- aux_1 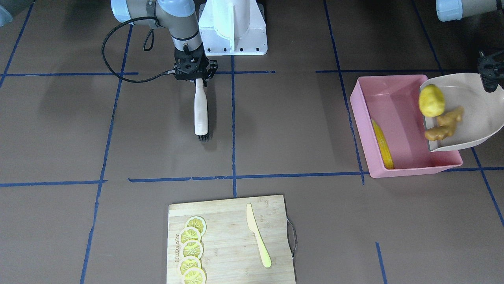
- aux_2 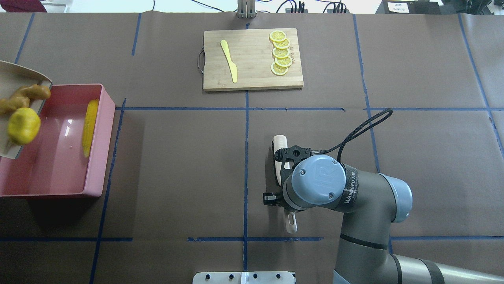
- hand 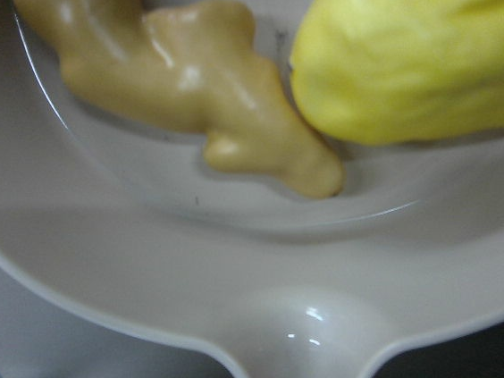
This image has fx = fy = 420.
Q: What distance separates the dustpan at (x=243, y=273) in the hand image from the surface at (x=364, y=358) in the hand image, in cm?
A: I'd say 5.0 centimeters.
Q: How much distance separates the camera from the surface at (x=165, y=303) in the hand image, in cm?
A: It's roughly 13.9 centimeters from the lens.
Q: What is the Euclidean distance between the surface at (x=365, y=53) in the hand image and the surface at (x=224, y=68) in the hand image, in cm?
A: Close to 5.1 centimeters.
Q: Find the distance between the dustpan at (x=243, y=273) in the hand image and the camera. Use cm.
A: I'd say 15.3 centimeters.
